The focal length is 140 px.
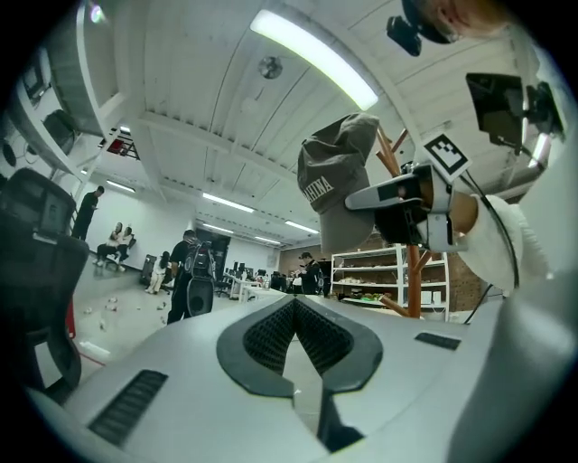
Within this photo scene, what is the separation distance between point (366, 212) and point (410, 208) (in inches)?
2.62

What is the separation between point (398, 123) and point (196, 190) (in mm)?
4242

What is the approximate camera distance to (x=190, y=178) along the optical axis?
8.802 ft

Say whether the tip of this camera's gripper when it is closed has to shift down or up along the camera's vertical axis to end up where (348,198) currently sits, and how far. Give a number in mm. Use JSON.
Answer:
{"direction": "up", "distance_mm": 100}

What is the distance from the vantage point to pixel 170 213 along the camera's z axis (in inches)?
124.50

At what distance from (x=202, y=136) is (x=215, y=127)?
0.214 metres

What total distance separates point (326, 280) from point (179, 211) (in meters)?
4.501

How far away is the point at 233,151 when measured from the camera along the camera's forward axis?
173.9 centimetres

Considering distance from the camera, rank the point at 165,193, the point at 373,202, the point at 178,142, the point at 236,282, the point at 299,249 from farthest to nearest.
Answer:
the point at 299,249 → the point at 236,282 → the point at 165,193 → the point at 178,142 → the point at 373,202

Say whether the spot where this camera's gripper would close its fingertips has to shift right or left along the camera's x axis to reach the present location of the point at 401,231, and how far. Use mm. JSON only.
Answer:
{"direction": "right", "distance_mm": 157}

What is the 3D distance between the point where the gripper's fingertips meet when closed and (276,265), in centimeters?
543.7

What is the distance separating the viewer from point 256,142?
176.5cm

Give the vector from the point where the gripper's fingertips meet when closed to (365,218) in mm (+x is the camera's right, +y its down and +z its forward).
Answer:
(102, -71, 75)

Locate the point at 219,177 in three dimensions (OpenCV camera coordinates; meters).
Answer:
(-1.509, -1.125, 2.626)

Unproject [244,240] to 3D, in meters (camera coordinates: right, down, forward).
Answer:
(-1.747, 0.375, 4.998)

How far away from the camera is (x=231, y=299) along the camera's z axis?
12.294 feet

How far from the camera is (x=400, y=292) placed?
214.7 cm

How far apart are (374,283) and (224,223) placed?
4.981 meters

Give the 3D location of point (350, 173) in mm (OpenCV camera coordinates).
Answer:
(91, -86, 188)

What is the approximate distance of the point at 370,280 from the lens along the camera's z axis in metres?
3.180

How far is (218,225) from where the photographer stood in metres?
4.477

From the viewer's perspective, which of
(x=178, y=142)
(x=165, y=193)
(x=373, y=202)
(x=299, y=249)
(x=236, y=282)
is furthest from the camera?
(x=299, y=249)

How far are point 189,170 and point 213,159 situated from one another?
2.746ft

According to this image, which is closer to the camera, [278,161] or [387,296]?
[278,161]

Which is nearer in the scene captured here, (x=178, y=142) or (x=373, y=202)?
(x=373, y=202)

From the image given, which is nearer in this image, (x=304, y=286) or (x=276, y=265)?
(x=304, y=286)

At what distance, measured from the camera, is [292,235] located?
207.19 inches
